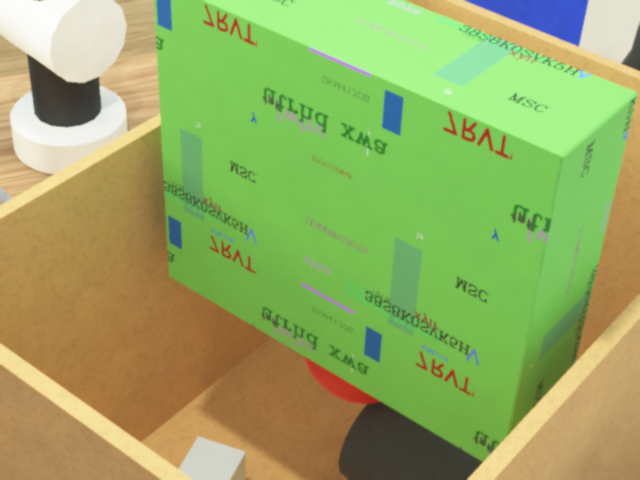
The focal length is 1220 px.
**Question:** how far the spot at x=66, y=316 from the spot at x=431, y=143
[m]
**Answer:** Roughly 0.238 meters in a straight line.

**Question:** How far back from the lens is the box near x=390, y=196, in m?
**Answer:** Depth: 0.510 meters.

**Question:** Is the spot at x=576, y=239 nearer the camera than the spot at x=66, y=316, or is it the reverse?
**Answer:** The spot at x=576, y=239 is nearer the lens.

